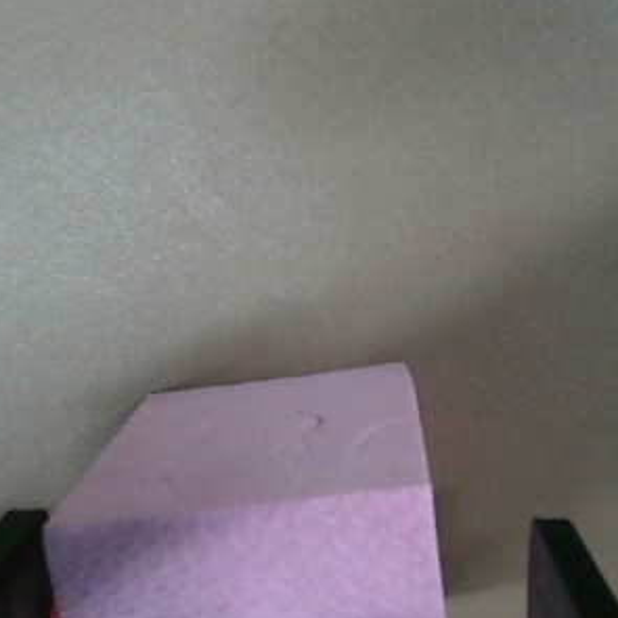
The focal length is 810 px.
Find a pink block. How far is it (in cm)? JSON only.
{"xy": [244, 552], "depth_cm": 12.3}
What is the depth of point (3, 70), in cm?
17.5
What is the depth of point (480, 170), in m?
0.174
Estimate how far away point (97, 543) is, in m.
0.124
